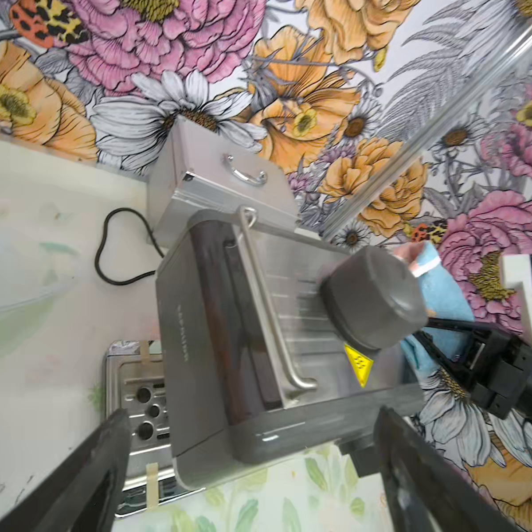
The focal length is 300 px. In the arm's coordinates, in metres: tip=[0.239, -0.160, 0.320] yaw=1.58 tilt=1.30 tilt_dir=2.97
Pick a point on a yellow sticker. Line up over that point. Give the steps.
Yellow sticker: at (361, 362)
Going straight down, the gripper lands at: (68, 521)
Offset right in the picture: about 0.135 m
Offset up in the picture: about 0.079 m
Picture right, in the arm's axes = (cos(yaw), sin(yaw)) = (cos(1.58), sin(1.58)) = (-0.009, 1.000)
Picture up, in the arm's axes = (-sin(yaw), cos(yaw)) = (-1.000, -0.009)
Move = offset right * picture right + offset up * picture up = 0.135 * (-0.009, 1.000) + 0.079 * (-1.000, -0.009) = (-0.080, 0.134) m
Target = tip + move = (0.239, -0.160) + (-0.080, 0.134) = (0.159, -0.026) m
Length of the move = sqrt((-0.080)^2 + 0.134^2) = 0.156 m
Lined up before the move (within 0.02 m)? 0.156 >= 0.02, so no
